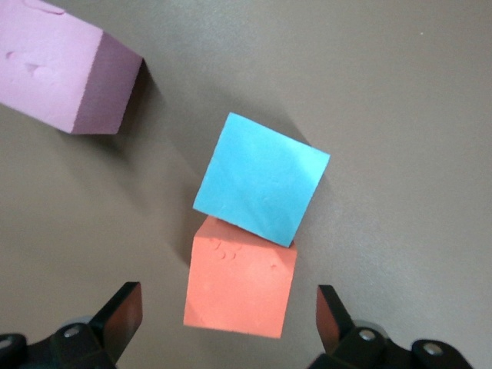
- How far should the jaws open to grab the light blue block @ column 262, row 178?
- About 6.0 centimeters.
